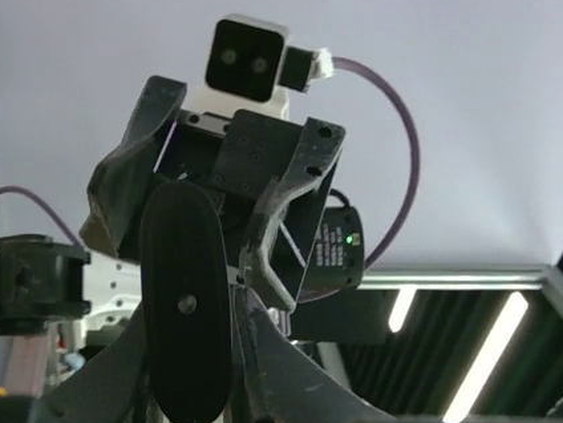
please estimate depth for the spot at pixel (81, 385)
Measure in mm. In camera coordinates, the spot at pixel (81, 385) has a depth of 80mm.
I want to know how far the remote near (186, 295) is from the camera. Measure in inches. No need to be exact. From the viewpoint of this photo, the remote near (186, 295) is 4in away.
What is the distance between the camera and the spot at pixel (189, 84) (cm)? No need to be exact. Relative to the camera, the spot at pixel (189, 84) sits at a depth of 75cm.
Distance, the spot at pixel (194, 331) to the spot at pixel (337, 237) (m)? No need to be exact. The segment joining the spot at pixel (194, 331) and the spot at pixel (337, 237) has a length of 0.29m.
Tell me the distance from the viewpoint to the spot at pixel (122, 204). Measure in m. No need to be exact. The spot at pixel (122, 204) is at a depth of 0.25m.
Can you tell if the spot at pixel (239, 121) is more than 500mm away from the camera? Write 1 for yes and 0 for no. 0
